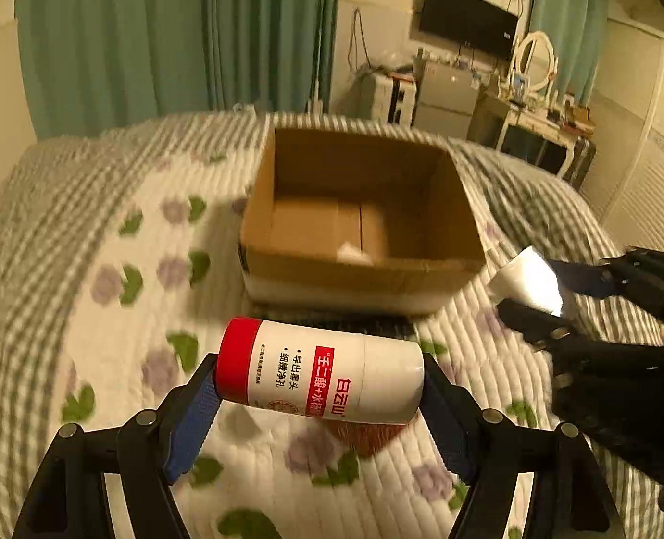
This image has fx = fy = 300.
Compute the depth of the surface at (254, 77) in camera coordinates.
about 1793 millimetres
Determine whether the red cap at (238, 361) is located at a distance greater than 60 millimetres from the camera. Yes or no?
yes
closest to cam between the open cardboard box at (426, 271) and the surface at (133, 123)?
the open cardboard box at (426, 271)
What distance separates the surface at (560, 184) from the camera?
about 402 millimetres
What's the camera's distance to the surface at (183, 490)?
about 150 millimetres
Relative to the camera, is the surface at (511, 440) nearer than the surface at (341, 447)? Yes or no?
yes
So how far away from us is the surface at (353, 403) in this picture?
about 95 millimetres
